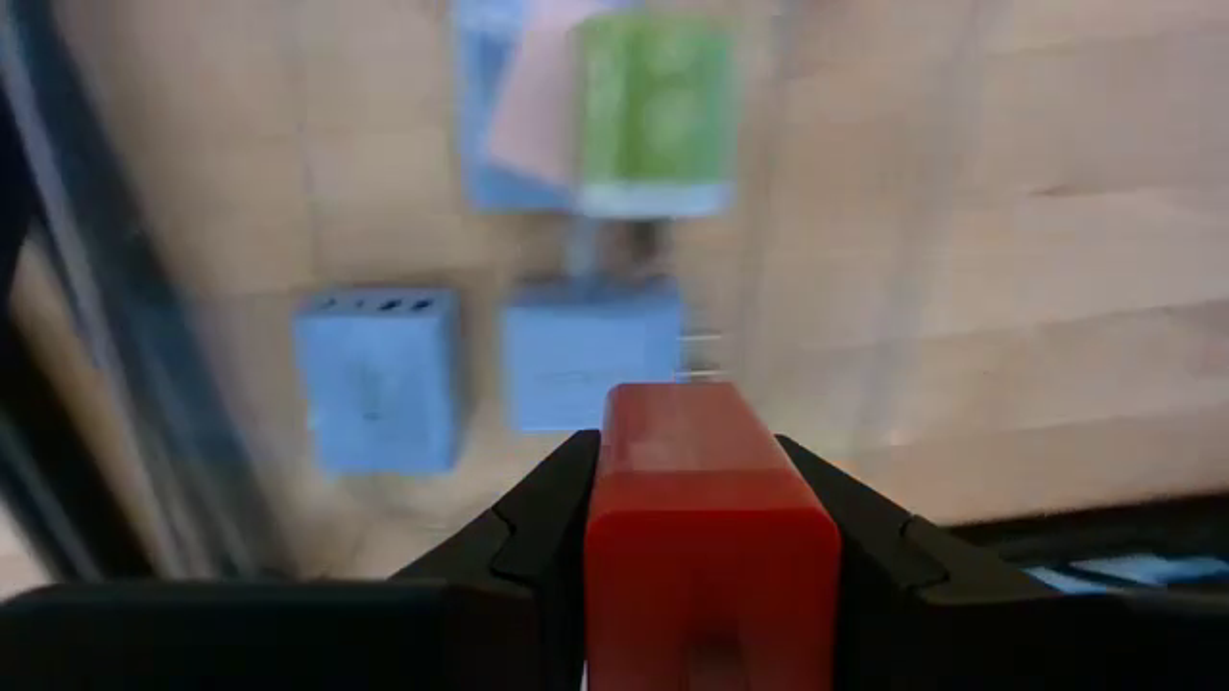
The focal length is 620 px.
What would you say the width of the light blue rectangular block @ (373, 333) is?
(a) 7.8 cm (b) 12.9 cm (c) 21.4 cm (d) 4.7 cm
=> d
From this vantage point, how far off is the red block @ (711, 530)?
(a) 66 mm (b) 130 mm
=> a
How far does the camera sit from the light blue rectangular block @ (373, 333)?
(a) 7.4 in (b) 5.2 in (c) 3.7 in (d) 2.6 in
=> a
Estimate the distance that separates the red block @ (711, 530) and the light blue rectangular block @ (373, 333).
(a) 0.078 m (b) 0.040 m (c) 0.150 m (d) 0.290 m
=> c
